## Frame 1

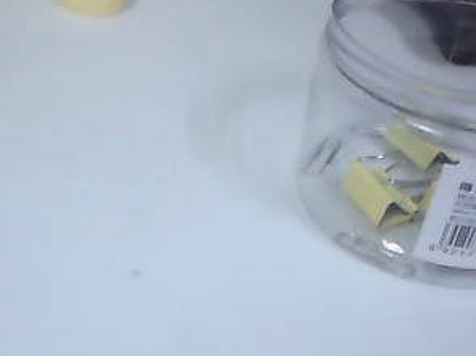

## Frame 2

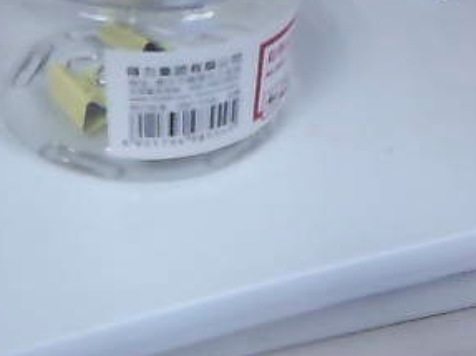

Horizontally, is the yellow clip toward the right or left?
Left

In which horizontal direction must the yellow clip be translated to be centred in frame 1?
Left

